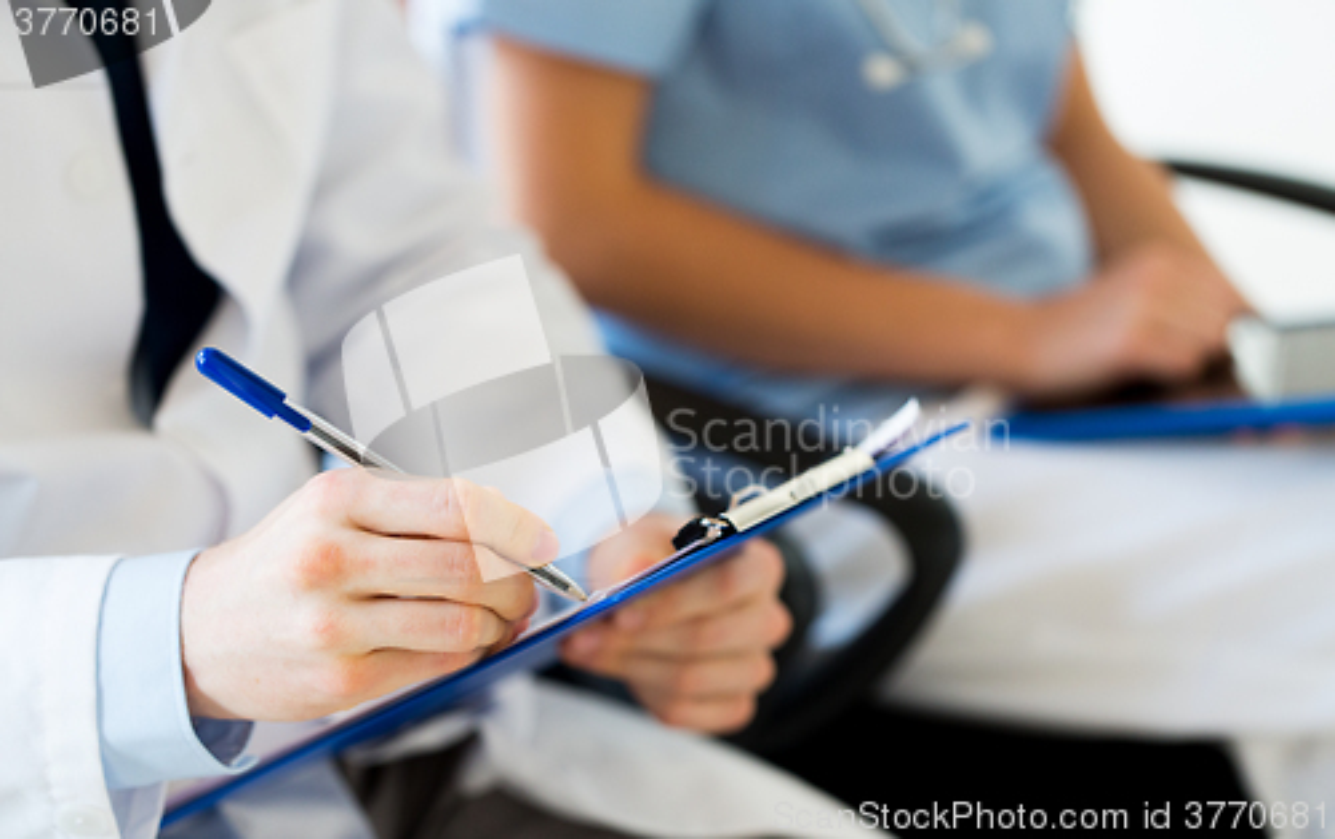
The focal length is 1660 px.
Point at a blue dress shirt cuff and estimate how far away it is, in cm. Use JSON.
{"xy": [153, 682], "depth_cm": 49.7}
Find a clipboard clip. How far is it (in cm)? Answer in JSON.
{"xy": [799, 484], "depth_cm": 52.1}
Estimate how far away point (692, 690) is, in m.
0.699
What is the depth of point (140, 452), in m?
0.597
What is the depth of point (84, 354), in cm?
59.0
